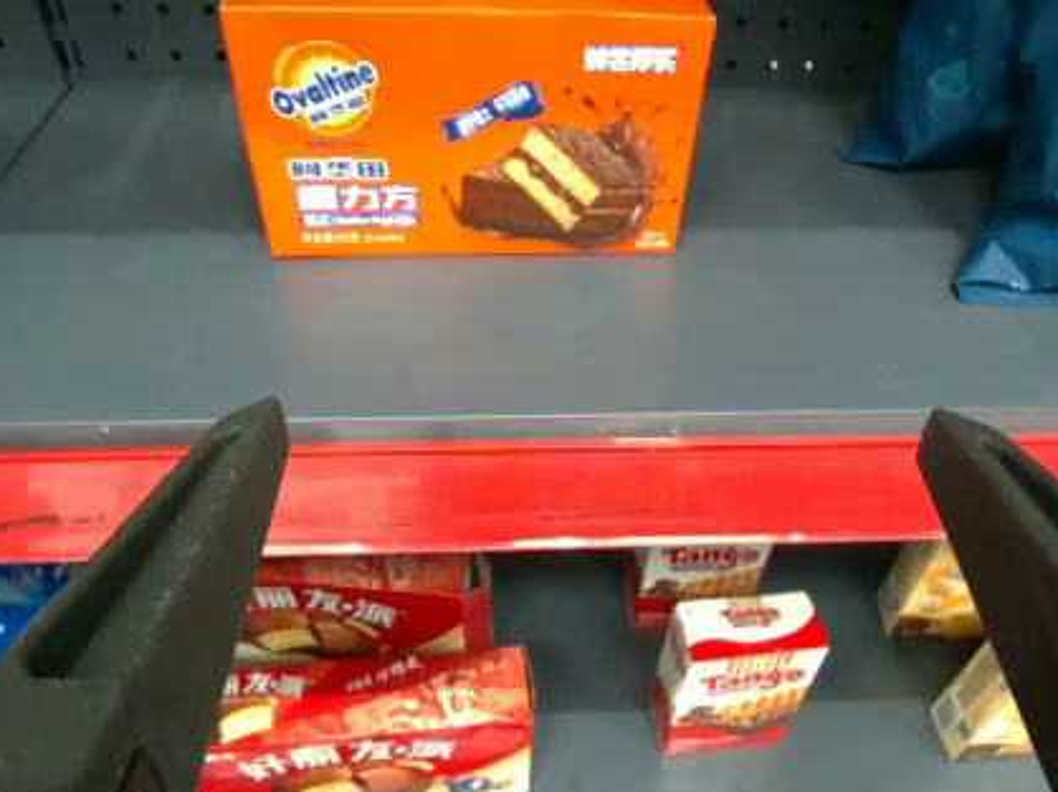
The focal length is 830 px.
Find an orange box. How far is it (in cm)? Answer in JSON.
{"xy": [472, 127], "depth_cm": 30.2}
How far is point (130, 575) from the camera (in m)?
0.089
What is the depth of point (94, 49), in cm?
43.1
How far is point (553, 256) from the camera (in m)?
0.347
